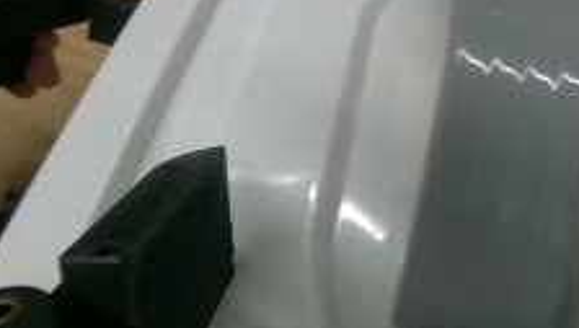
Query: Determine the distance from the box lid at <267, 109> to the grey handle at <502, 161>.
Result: A straight line from the box lid at <267, 109> to the grey handle at <502, 161> would be 3.0 inches long.
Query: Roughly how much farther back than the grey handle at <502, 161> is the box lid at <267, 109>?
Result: From the camera, the box lid at <267, 109> is more distant than the grey handle at <502, 161> by 2.6 inches.
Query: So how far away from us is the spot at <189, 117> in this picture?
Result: Looking through the camera, the spot at <189, 117> is about 5.8 inches away.
